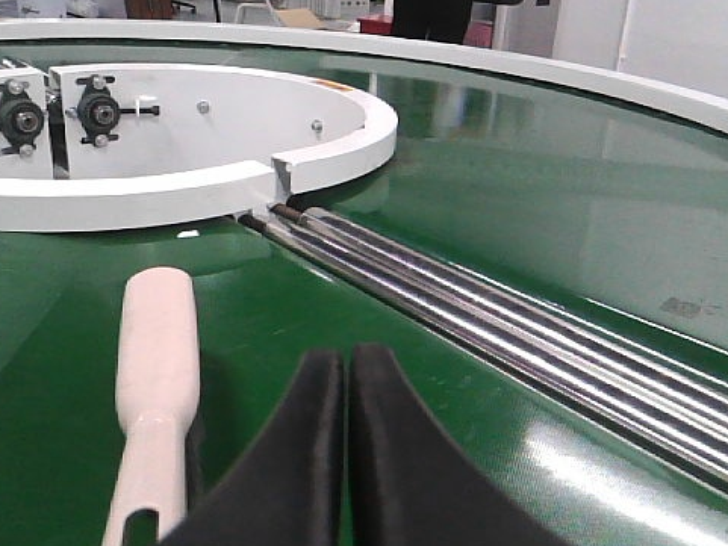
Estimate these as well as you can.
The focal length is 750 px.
(1) How far away does the spot at column 79, row 410 sit from the point where this was shot? Use cm.
Solution: 39.9 cm
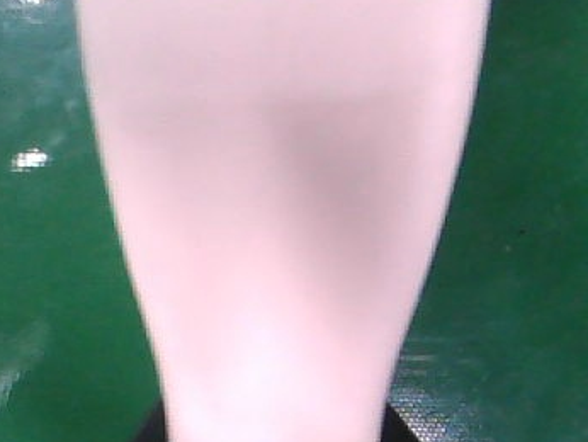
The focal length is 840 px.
(2) How far away does the spot at column 364, row 41 sit from the point where this was shot? Use cm.
Solution: 8.2 cm
